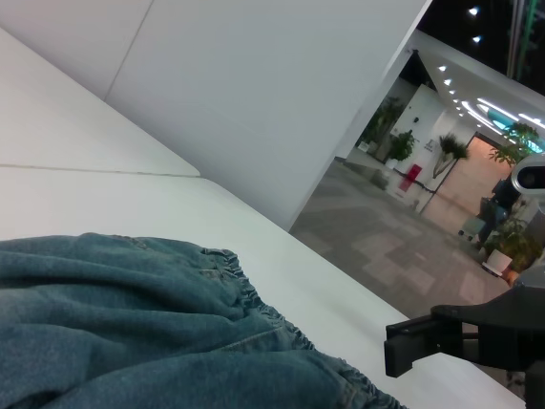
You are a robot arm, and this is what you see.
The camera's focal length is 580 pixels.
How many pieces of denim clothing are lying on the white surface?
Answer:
One
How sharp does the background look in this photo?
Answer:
The background looks somewhat soft and grainy, without crisp detail.
Pixel (380,147) or pixel (510,394): which one is nearer the camera? Format: JSON
Answer:
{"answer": "pixel (510,394)"}
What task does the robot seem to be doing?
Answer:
It seems to be handling a piece of clothing on a table, perhaps to fold it.
For the spot at pixel (241,290) and pixel (113,365), whose distance to the camera is larger? Format: JSON
Answer:
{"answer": "spot at pixel (241,290)"}
